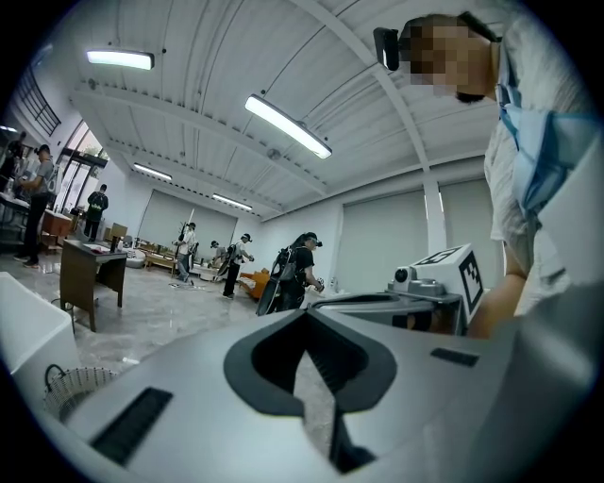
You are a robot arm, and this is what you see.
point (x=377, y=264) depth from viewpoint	7 ft
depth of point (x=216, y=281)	14 ft
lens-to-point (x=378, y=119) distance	4 ft
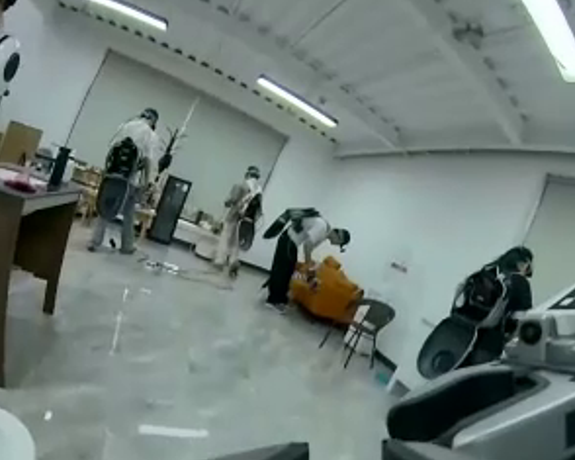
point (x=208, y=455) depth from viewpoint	3 ft
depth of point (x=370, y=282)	12 ft
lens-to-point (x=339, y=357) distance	9 ft
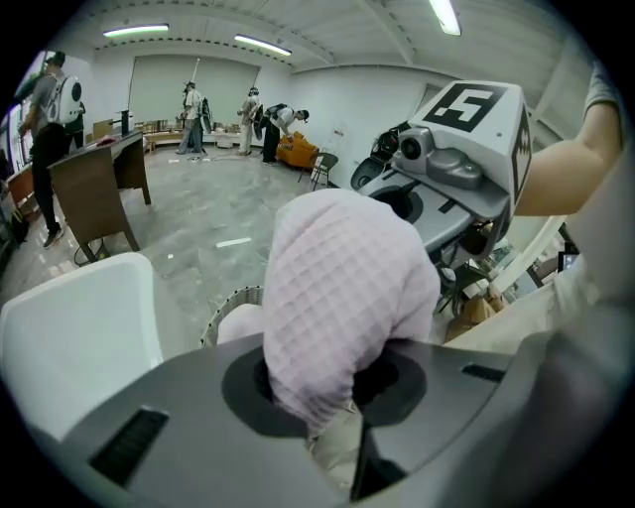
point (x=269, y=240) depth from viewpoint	4 ft
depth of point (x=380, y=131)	7 ft
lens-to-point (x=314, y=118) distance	10 ft
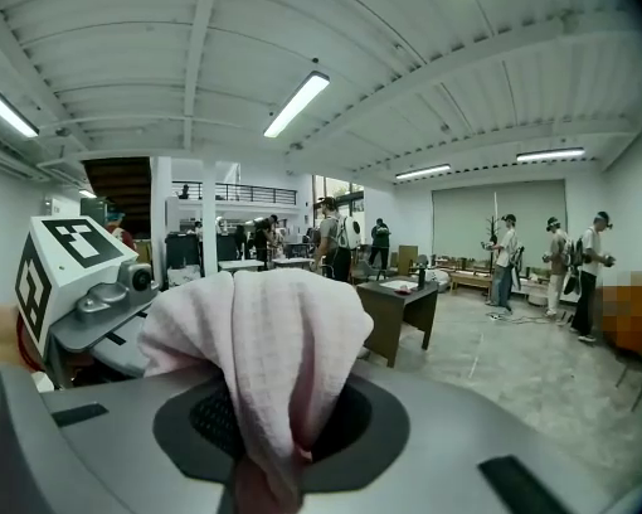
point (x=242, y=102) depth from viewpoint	6 ft
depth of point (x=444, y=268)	16 ft
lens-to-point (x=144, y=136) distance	6 ft
